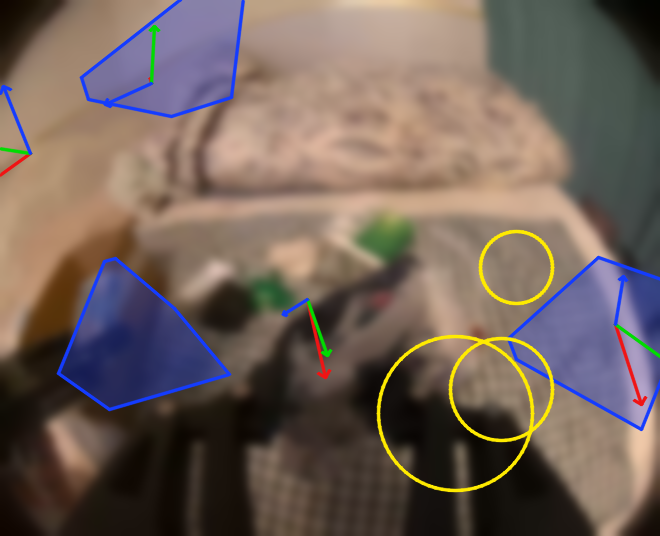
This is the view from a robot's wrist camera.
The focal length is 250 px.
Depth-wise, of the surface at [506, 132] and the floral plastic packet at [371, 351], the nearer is the floral plastic packet at [371, 351].
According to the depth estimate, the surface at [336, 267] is 0.33 m from the camera.
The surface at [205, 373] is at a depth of 0.28 m.
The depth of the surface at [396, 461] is 0.20 m.
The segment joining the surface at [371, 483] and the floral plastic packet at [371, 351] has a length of 0.20 m.
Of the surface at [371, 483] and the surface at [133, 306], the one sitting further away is the surface at [133, 306].
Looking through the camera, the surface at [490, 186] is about 0.47 m away.
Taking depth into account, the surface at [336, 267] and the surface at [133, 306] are 0.31 m apart.
